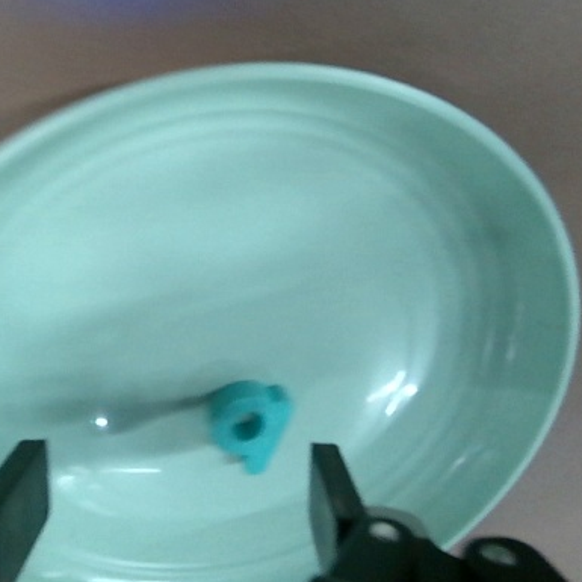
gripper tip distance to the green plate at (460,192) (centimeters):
10.6
